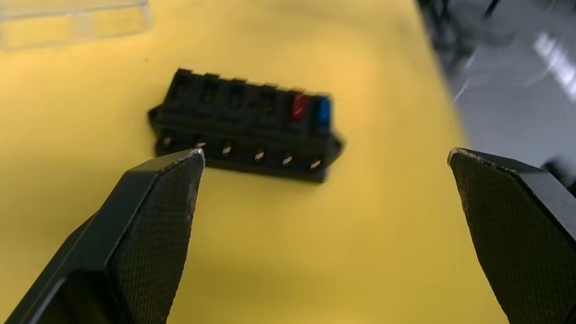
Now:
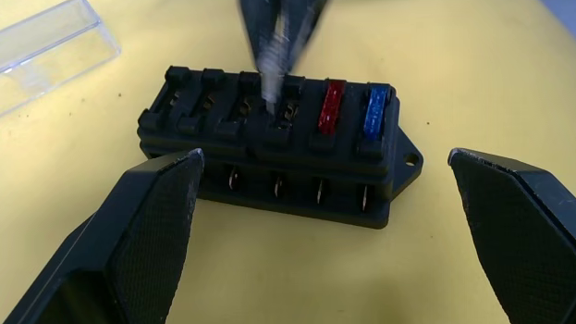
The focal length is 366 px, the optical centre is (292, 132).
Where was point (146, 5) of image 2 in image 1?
[179, 1]
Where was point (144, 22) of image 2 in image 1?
[175, 14]
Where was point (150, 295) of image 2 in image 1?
on the gripper
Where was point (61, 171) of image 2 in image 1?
[91, 100]
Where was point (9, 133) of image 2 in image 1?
[50, 61]
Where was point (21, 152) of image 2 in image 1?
[59, 77]
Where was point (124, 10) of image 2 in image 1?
out of view
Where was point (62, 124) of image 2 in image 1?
[96, 67]
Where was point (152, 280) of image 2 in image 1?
on the gripper
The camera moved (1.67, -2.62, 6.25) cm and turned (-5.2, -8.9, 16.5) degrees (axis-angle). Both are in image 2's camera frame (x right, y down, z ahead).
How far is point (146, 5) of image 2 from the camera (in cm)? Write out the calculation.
Match in image 1: (179, 1)
Lens distortion: small
With the camera's turn undone = (179, 1) rotated by (5.2, 8.9, -16.5) degrees = (199, -1)
Parallax in x = 199 - 146 = 53 px
Pixels from centre = 199 - 292 = -93 px
Depth = (focal length * move right - pixels from centre * move ahead) / parallax = (366 * 1.67 - (-93) * 6.25) / 53 = (611.22 - (-581.25)) / 53 = 1192.47 / 53 = 22.5 cm
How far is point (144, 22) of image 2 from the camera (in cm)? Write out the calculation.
Match in image 1: (175, 14)
Lens distortion: small
With the camera's turn undone = (175, 14) rotated by (5.2, 8.9, -16.5) degrees = (199, 13)
Parallax in x = 199 - 144 = 55 px
Pixels from centre = 199 - 292 = -93 px
Depth = (focal length * move right - pixels from centre * move ahead) / parallax = (366 * 1.67 - (-93) * 6.25) / 55 = (611.22 - (-581.25)) / 55 = 1192.47 / 55 = 21.7 cm
